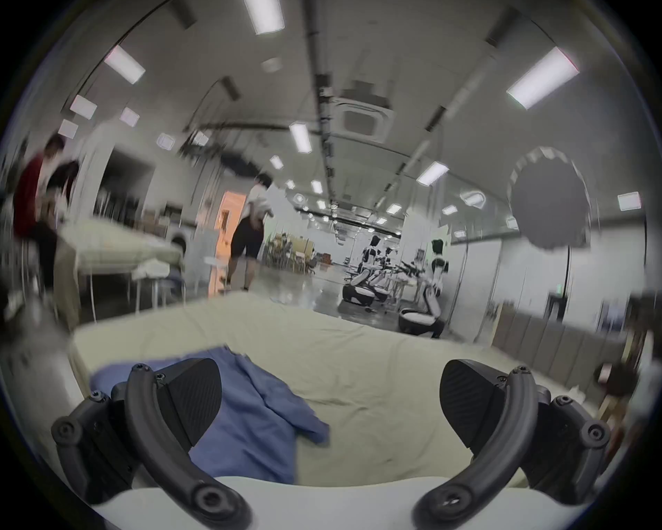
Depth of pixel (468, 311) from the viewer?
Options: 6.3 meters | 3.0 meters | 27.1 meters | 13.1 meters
3.0 meters
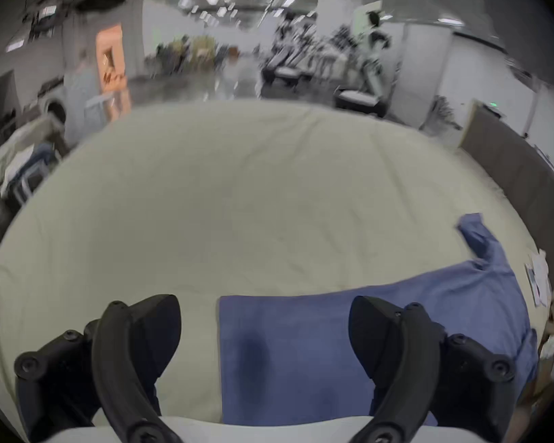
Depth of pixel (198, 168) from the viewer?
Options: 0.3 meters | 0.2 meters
0.3 meters
